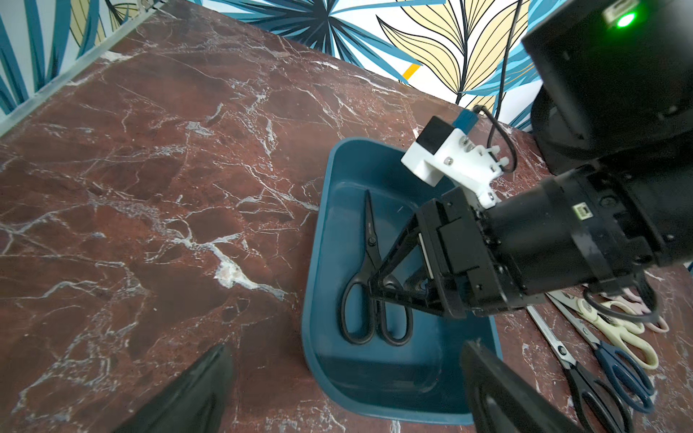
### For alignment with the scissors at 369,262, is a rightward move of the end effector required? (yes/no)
yes

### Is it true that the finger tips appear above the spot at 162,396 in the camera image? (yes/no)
yes

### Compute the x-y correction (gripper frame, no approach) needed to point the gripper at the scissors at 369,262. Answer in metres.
0.026 m to the right; 0.078 m down

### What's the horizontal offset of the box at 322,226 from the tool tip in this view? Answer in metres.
0.020 m to the left

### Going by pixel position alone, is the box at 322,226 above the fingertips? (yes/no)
yes

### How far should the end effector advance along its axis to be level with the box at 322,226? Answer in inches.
approximately 4.5 in

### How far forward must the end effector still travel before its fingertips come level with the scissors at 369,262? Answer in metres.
approximately 0.156 m

